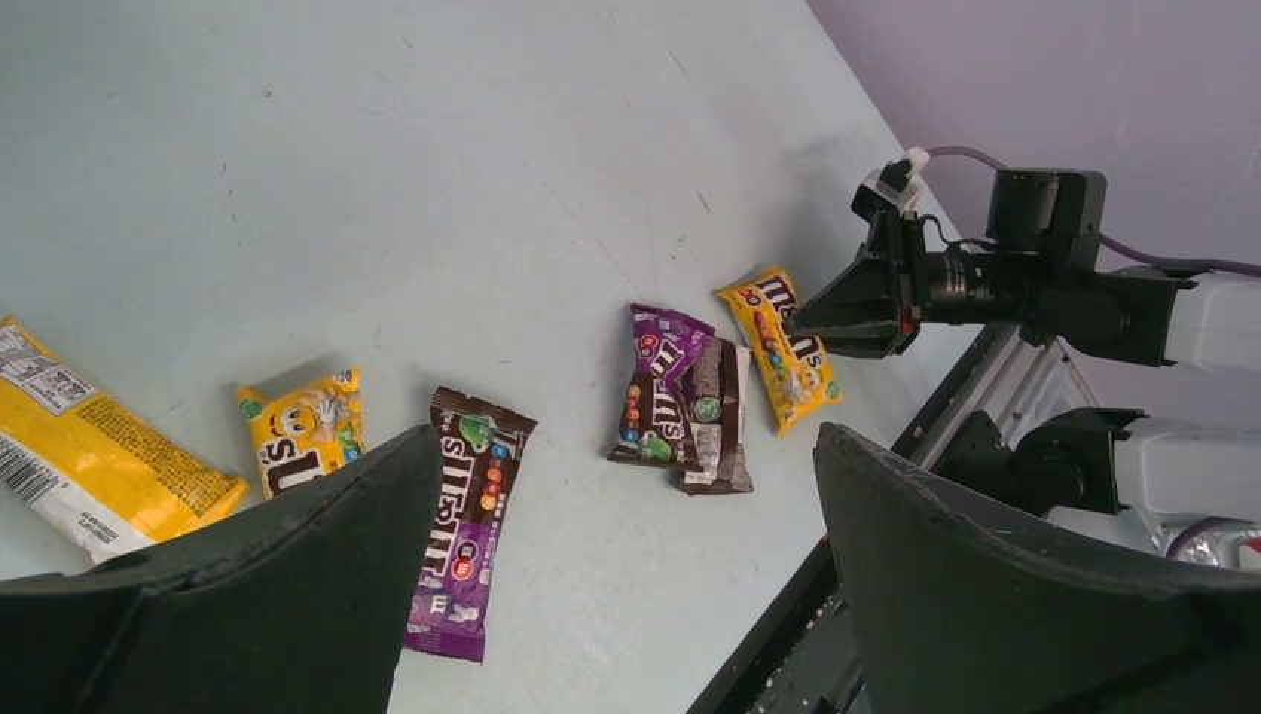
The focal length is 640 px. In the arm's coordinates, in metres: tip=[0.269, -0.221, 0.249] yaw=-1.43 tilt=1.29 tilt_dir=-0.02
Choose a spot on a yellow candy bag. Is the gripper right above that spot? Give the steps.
Yellow candy bag: pixel (94, 469)
Going straight down, the gripper lands at: (416, 533)
Error right in the picture: about -0.141 m
Error up in the picture: about 0.017 m
Picture right, in the arm's axes = (cos(yaw), sin(yaw)) = (cos(-1.43), sin(-1.43)) = (0.140, -0.990)
Picture up, in the arm's axes = (-sin(yaw), cos(yaw)) = (0.990, 0.140)
Move = error right * picture right + error up * picture up = -0.141 * (0.140, -0.990) + 0.017 * (0.990, 0.140) = (-0.003, 0.142) m
Target = tip + move = (0.269, -0.221) + (-0.003, 0.142) = (0.266, -0.079) m
Length of the move = sqrt((-0.003)^2 + 0.142^2) = 0.142 m
Lined up (within 0.02 m)? 0.142 >= 0.02, so no
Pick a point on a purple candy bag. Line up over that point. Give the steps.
Purple candy bag: pixel (484, 430)
Going straight down, the gripper lands at: (416, 533)
Error right in the picture: about 0.027 m
Error up in the picture: about 0.058 m
Picture right, in the arm's axes = (cos(yaw), sin(yaw)) = (cos(-1.43), sin(-1.43)) = (0.140, -0.990)
Picture up, in the arm's axes = (-sin(yaw), cos(yaw)) = (0.990, 0.140)
Move = error right * picture right + error up * picture up = 0.027 * (0.140, -0.990) + 0.058 * (0.990, 0.140) = (0.061, -0.019) m
Target = tip + move = (0.269, -0.221) + (0.061, -0.019) = (0.330, -0.240) m
Length of the move = sqrt(0.061^2 + (-0.019)^2) = 0.064 m
Already lined up (within 0.02 m)? 0.064 >= 0.02, so no
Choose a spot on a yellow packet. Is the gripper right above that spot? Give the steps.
Yellow packet: pixel (794, 365)
Going straight down, the gripper lands at: (416, 533)
Error right in the picture: about 0.261 m
Error up in the picture: about 0.137 m
Picture right, in the arm's axes = (cos(yaw), sin(yaw)) = (cos(-1.43), sin(-1.43)) = (0.140, -0.990)
Picture up, in the arm's axes = (-sin(yaw), cos(yaw)) = (0.990, 0.140)
Move = error right * picture right + error up * picture up = 0.261 * (0.140, -0.990) + 0.137 * (0.990, 0.140) = (0.172, -0.239) m
Target = tip + move = (0.269, -0.221) + (0.172, -0.239) = (0.441, -0.460) m
Length of the move = sqrt(0.172^2 + (-0.239)^2) = 0.294 m
Lined up (within 0.02 m)? 0.294 >= 0.02, so no
